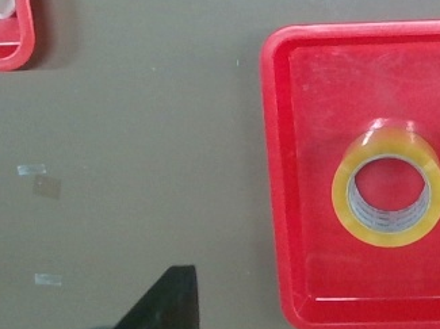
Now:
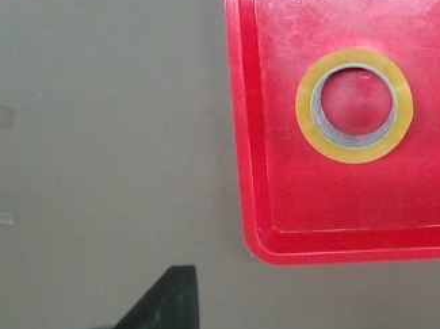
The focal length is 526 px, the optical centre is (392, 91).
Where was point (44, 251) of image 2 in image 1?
[91, 311]
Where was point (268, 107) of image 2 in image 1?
[304, 184]
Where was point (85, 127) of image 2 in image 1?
[129, 199]
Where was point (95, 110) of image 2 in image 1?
[137, 183]
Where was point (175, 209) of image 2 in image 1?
[214, 276]
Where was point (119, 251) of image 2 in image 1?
hidden
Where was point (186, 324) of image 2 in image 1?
on the gripper
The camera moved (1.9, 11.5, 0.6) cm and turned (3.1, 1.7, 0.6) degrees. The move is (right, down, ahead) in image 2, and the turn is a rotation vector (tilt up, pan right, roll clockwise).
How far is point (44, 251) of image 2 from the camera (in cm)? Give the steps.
In image 1: (91, 311)
Lens distortion: too large to triangulate
Depth ≈ 56.9 cm
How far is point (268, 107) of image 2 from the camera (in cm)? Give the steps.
In image 1: (304, 184)
Lens distortion: small
With the camera's turn undone = (304, 184) rotated by (-3.1, -1.7, -0.6) degrees = (288, 215)
Shift in y = 215 − 107 = 108 px
Pixels from centre = 215 − 91 = 124 px
Depth = (focal length × move down − pixels from centre × move ahead) / shift = (526 × 11.5 − 124 × 0.6) / 108 = (6049 − 74.4) / 108 = 5974.6 / 108 = 55.3 cm
